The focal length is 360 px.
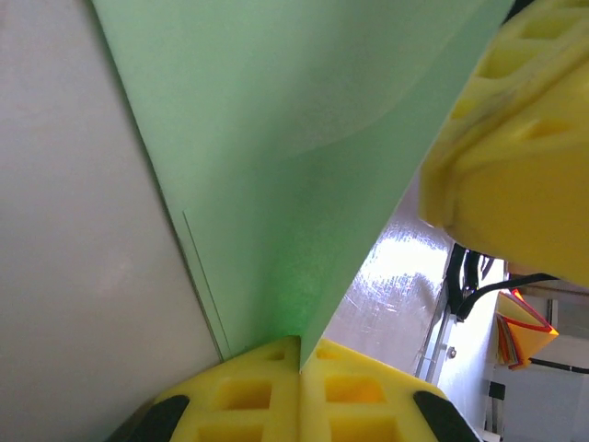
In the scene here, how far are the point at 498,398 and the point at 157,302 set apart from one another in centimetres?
78.6

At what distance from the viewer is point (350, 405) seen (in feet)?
0.198

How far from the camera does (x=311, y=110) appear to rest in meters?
0.077

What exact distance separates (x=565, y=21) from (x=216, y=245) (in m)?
0.080

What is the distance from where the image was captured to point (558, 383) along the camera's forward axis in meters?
1.844

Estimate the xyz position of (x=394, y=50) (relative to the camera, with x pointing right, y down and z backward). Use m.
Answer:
(0.018, -0.031, -0.066)

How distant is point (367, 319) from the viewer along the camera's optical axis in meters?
0.156

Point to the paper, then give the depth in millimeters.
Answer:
(276,138), 78 millimeters

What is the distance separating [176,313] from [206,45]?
5.1 centimetres

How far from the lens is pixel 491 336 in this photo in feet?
2.048

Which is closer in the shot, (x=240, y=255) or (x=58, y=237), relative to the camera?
(x=58, y=237)

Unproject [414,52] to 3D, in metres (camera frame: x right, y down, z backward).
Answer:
(0.022, -0.030, -0.065)

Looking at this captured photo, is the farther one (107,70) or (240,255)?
(240,255)

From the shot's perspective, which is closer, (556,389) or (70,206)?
(70,206)

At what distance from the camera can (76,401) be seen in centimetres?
5.7

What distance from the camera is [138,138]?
6.2 cm

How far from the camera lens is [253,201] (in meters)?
0.080

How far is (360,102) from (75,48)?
0.049 metres
